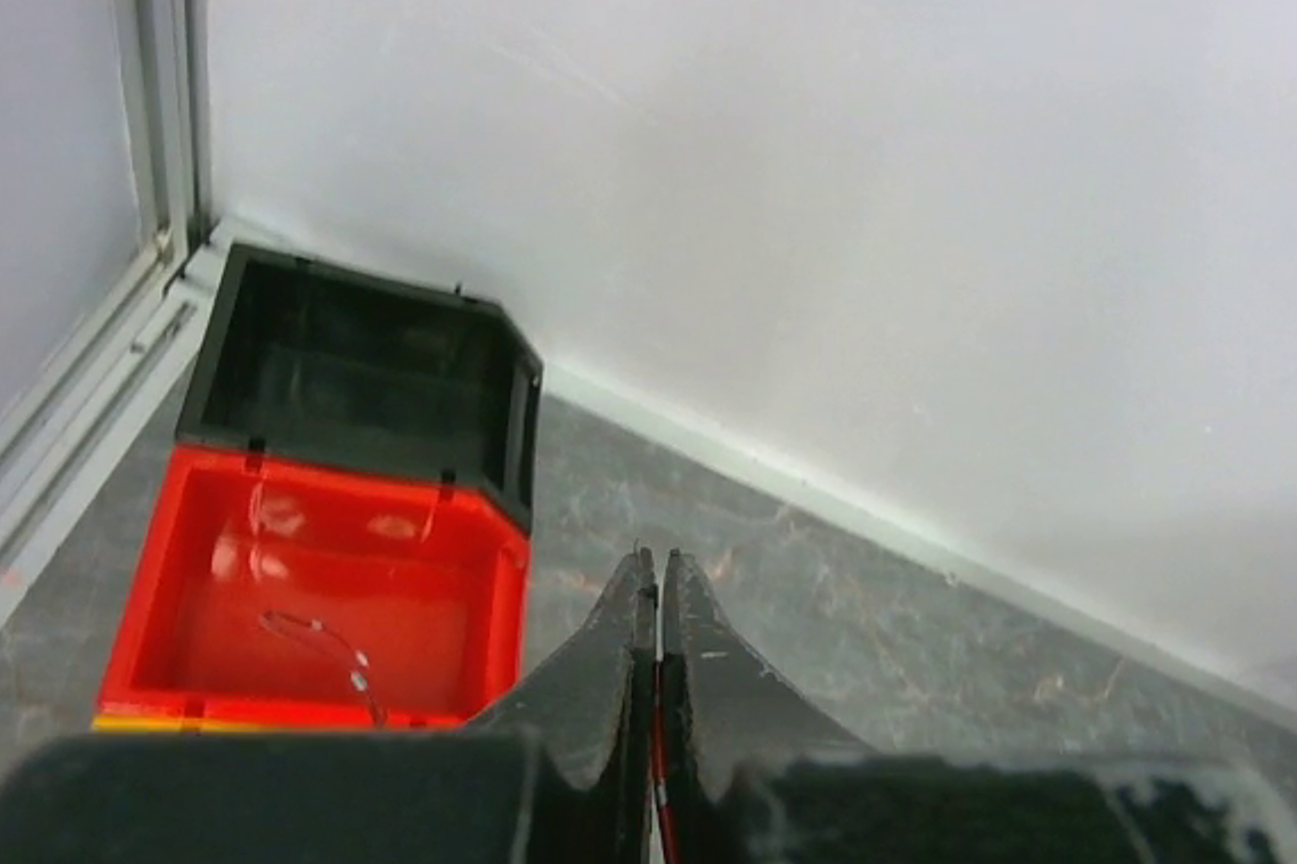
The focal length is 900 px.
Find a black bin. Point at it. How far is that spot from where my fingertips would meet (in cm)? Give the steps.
Where the fingertips would meet: pixel (658, 582), depth ≈ 14.9 cm
Black bin: pixel (343, 370), depth ≈ 53.1 cm
Forward = object depth - fingertip depth = 53.1 - 14.9 = 38.2 cm
Right of the fingertips ≈ -19.4 cm
Down from the fingertips ≈ -7.6 cm
Total distance = √(forward² + right² + down²) = √(38.2² + (-19.4)² + (-7.6)²) = 43.5 cm
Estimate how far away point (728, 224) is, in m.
0.485
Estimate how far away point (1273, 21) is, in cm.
34.5
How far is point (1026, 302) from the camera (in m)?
0.480
